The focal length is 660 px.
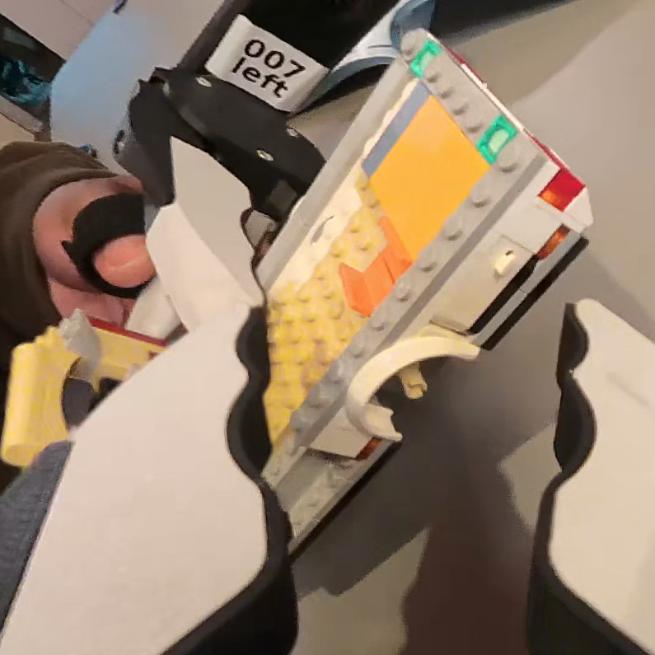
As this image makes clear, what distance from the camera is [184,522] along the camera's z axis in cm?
8.1

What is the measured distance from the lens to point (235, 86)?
0.921ft

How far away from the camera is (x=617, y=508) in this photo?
7.5cm

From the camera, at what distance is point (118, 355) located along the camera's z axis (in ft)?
0.618

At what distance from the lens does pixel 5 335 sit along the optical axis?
0.354 meters

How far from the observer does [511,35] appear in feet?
0.927
